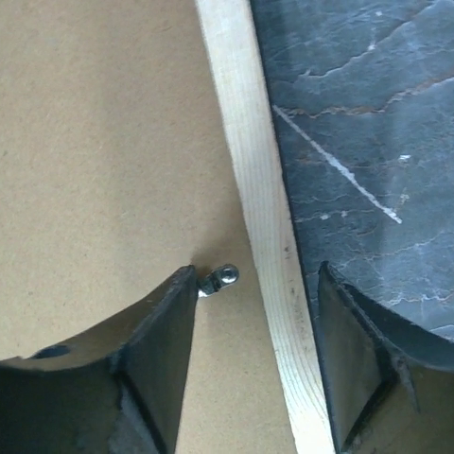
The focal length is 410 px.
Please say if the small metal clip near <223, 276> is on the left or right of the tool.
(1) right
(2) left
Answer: 2
